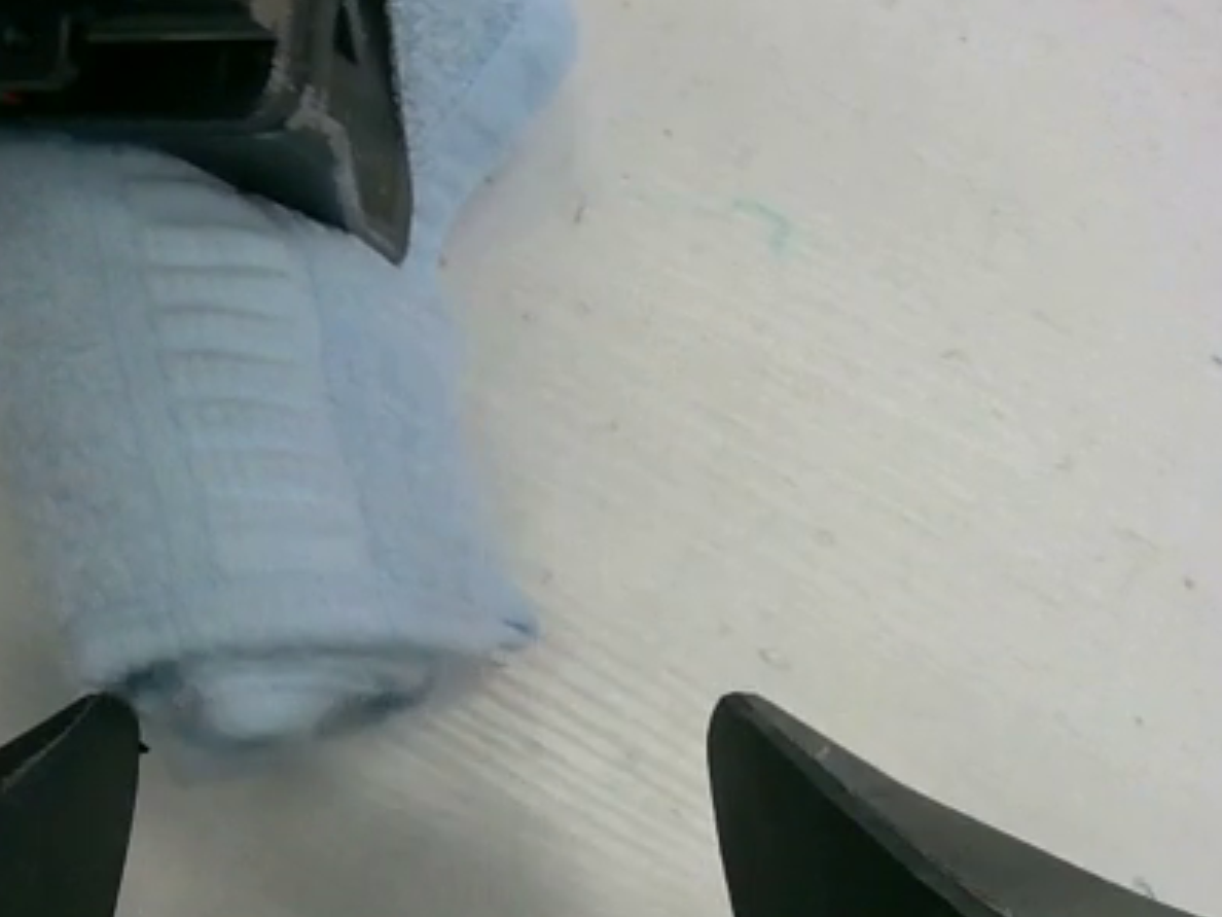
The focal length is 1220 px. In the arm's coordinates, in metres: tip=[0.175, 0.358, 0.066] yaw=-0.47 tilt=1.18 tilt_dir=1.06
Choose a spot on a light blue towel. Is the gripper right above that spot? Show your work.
Light blue towel: pixel (214, 390)
Spot straight below the gripper: (394, 787)
Offset right in the picture ~ -0.027 m
Offset up in the picture ~ 0.035 m
Picture right, in the arm's axes = (cos(yaw), sin(yaw)) = (cos(-0.47), sin(-0.47)) = (0.892, -0.453)
Picture up, in the arm's axes = (-sin(yaw), cos(yaw)) = (0.453, 0.892)
Move = offset right * picture right + offset up * picture up = -0.027 * (0.892, -0.453) + 0.035 * (0.453, 0.892) = (-0.008, 0.043) m
Goal = tip + move = (0.175, 0.358) + (-0.008, 0.043) = (0.167, 0.401) m
Length of the move = sqrt((-0.008)**2 + 0.043**2) = 0.044 m
Lined up (within 0.02 m)? 0.044 >= 0.02, so no
